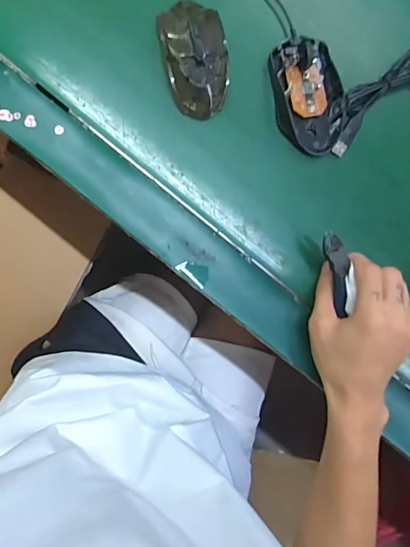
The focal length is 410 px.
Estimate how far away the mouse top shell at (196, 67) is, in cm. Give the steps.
Endpoints: (185, 0), (208, 119)
Real size ≈ 11.6 cm
Apparent size = sqrt((208 - 185)^2 + (119 - 0)^2) = 121 px
Distance from the camera = focal length * real size / apparent size = 410 * 11.6 / 121 = 39.3 cm
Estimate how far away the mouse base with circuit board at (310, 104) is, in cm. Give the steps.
Endpoints: (299, 36), (318, 157)
Real size ≈ 11.9 cm
Apparent size = sqrt((318 - 299)^2 + (157 - 36)^2) = 122 px
Distance from the camera = focal length * real size / apparent size = 410 * 11.9 / 122 = 40.0 cm
